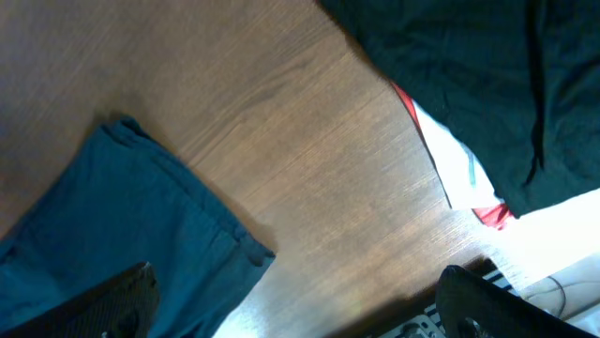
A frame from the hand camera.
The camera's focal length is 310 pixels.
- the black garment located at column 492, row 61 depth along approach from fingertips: 24 cm.
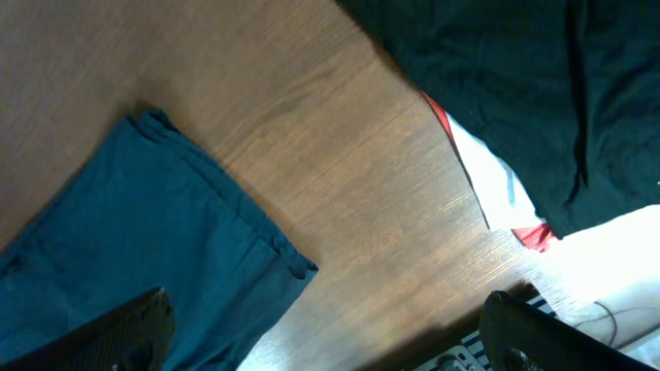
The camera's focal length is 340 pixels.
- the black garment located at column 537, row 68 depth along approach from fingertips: 24 cm.
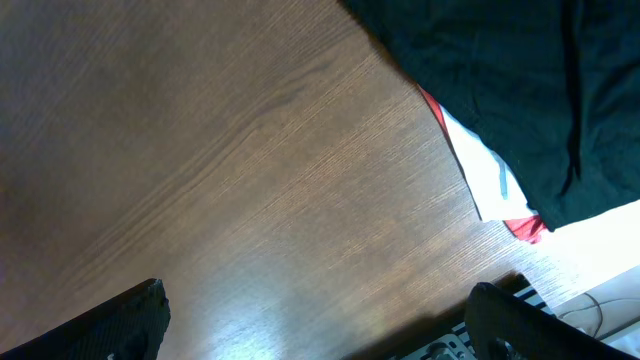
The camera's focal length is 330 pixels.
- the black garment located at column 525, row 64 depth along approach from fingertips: 24 cm.
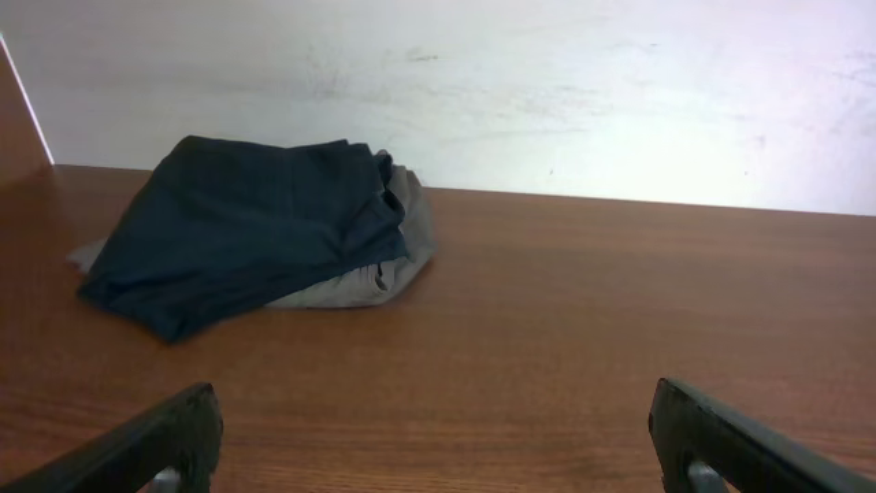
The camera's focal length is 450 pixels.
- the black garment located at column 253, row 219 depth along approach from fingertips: 29 cm.
